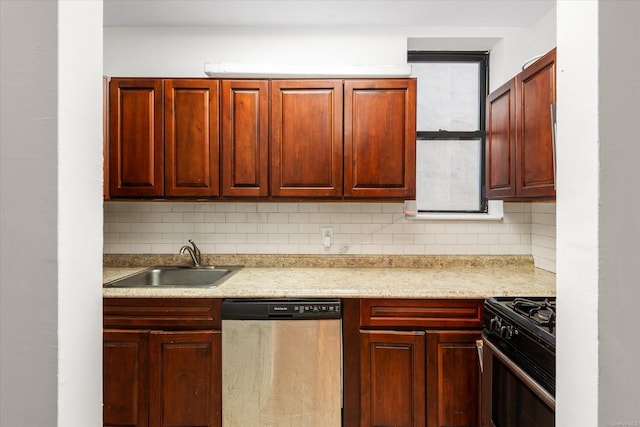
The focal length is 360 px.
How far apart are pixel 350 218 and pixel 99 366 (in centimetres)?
202

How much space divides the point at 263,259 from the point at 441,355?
127cm

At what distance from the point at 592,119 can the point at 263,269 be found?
212cm

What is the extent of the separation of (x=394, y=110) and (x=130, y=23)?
1.88 metres

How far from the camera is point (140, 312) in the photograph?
6.26ft

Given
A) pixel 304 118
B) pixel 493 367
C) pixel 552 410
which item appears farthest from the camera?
pixel 304 118

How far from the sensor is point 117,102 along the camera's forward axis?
218cm

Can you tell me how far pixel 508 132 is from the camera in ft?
6.72

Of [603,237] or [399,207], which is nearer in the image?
[603,237]

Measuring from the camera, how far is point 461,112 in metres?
2.73

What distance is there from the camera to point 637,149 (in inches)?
21.0

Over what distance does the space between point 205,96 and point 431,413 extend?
2144mm

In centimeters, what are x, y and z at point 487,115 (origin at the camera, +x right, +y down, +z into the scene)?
(108, -63, 236)

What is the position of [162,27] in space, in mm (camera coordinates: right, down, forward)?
(-1086, -1283, 2514)

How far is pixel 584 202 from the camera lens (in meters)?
0.57

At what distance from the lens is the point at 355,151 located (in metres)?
2.18

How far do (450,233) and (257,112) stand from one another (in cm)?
153

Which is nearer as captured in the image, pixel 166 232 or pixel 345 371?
pixel 345 371

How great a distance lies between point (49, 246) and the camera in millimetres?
529

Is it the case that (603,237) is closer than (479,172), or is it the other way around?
(603,237)

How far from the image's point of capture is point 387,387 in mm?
1865

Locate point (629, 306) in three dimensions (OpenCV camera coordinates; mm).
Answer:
(455, 137, 536)

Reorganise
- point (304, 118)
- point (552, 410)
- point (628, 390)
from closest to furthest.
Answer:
1. point (628, 390)
2. point (552, 410)
3. point (304, 118)
